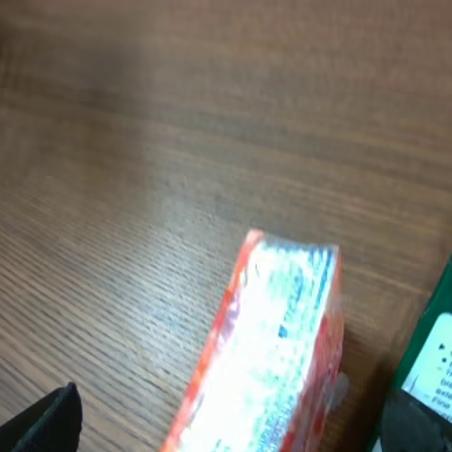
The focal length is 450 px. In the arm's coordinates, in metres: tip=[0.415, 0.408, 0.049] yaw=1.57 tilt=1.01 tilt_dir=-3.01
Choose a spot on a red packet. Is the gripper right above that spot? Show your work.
Red packet: pixel (242, 441)
Going straight down, the gripper lands at: (232, 412)
Offset right in the picture ≈ 0.002 m
Offset up in the picture ≈ -0.005 m
Picture right, in the arm's axes = (cos(yaw), sin(yaw)) = (cos(1.57), sin(1.57)) = (0.001, 1.000)
Picture up, in the arm's axes = (-sin(yaw), cos(yaw)) = (-1.000, 0.001)
Move = offset right × picture right + offset up × picture up = 0.002 × (0.001, 1.000) + (-0.005) × (-1.000, 0.001) = (0.005, 0.002) m
Target = tip + move = (0.415, 0.408) + (0.005, 0.002) = (0.420, 0.410) m
Distance to move = √(0.005² + 0.002²) = 0.005 m
Lined up (within 0.02 m)? 0.005 < 0.02, so yes
